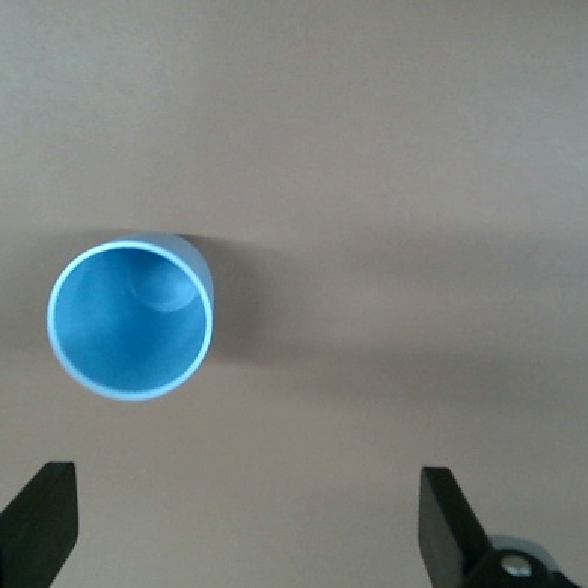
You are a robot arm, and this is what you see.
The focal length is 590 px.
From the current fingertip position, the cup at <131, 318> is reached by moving 0.09 metres left, 0.00 metres up and 0.20 metres forward.
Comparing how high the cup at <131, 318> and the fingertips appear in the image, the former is higher.
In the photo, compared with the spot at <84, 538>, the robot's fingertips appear higher.
